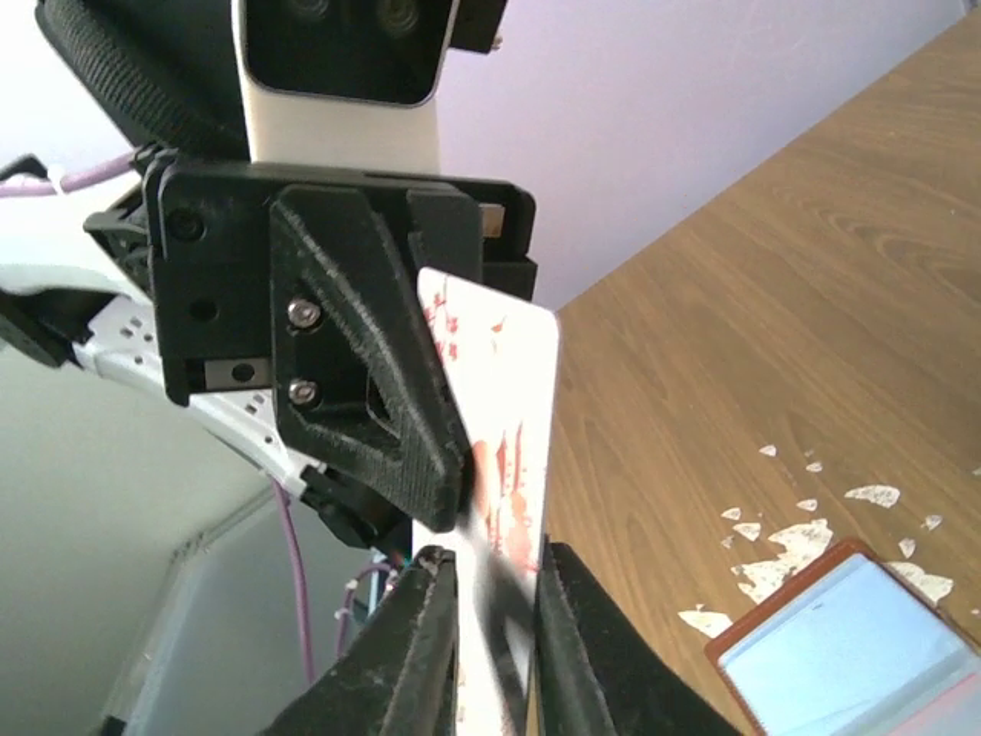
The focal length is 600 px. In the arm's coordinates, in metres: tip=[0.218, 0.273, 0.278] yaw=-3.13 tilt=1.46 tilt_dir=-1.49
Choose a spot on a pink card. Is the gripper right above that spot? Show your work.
Pink card: pixel (495, 338)
Going straight down, the gripper lands at: (496, 576)
Error right in the picture ≈ 0.020 m
Error up in the picture ≈ 0.015 m
Picture right, in the arm's axes = (cos(yaw), sin(yaw)) = (cos(-3.13), sin(-3.13)) = (-1.000, -0.012)
Picture up, in the arm's axes = (-sin(yaw), cos(yaw)) = (0.012, -1.000)
Move = error right · picture right + error up · picture up = 0.020 · (-1.000, -0.012) + 0.015 · (0.012, -1.000) = (-0.020, -0.015) m
Goal = tip + move = (0.218, 0.273) + (-0.020, -0.015) = (0.198, 0.258) m
Distance to move = √((-0.020)² + (-0.015)²) = 0.025 m
Lined up (within 0.02 m)? 0.025 ≥ 0.02, so no
